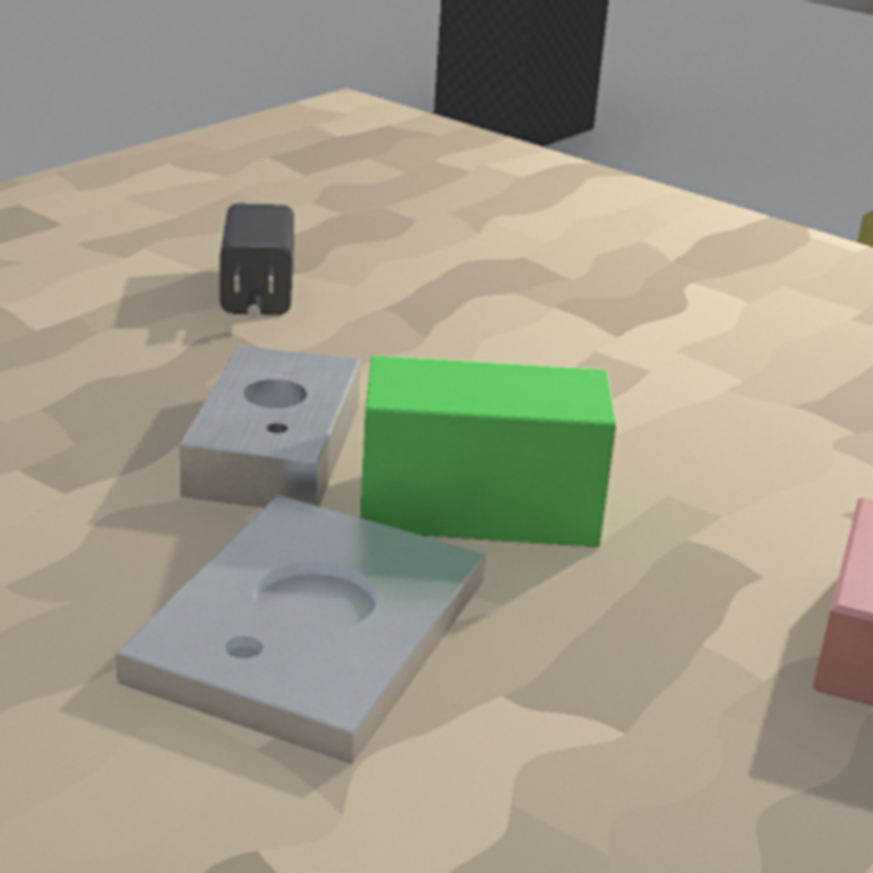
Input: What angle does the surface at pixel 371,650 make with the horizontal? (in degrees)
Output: 0
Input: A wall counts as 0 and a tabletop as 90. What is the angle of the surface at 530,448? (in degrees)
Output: 0
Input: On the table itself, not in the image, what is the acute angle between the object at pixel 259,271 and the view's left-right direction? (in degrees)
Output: 87
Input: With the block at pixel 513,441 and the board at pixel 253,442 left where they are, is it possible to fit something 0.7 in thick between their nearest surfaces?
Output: no
